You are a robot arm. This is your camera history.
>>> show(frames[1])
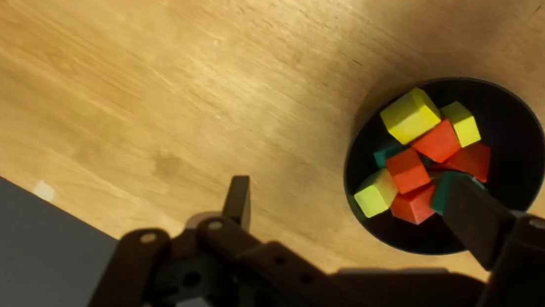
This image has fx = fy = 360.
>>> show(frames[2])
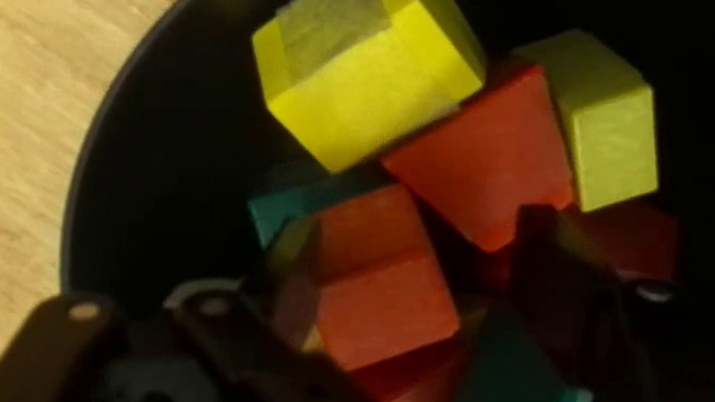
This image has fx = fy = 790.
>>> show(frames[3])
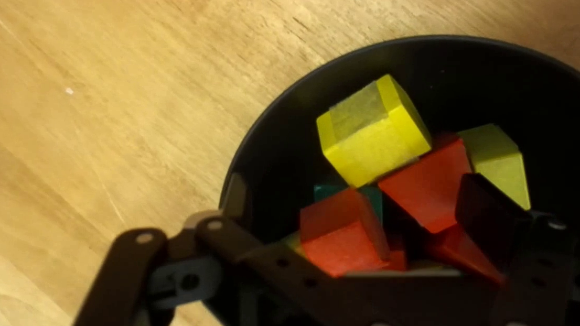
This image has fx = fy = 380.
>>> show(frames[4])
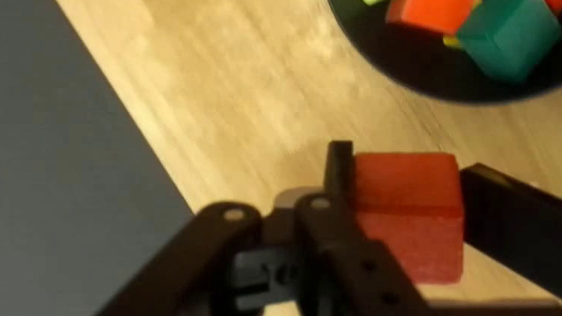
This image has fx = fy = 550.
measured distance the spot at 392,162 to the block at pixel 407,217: 2.3 centimetres
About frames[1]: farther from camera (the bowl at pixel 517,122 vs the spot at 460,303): The bowl at pixel 517,122
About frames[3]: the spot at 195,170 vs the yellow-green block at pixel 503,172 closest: The yellow-green block at pixel 503,172
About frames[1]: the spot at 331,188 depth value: 40.6 centimetres
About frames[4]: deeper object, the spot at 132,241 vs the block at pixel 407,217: The spot at 132,241
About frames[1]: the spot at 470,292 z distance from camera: 8.6 centimetres
